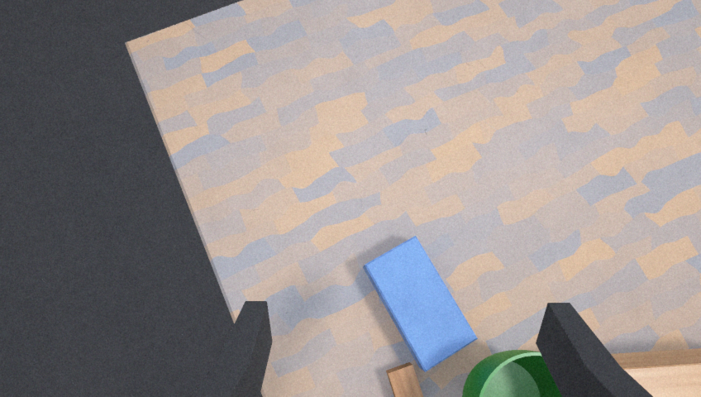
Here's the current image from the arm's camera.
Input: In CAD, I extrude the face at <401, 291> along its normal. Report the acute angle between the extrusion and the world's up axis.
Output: 0 deg
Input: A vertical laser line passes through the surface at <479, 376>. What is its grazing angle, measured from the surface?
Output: 3 deg
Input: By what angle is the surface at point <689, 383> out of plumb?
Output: 90 deg
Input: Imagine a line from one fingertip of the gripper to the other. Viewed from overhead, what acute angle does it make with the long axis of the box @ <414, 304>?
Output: 60 deg
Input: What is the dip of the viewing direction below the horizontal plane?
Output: 76 deg
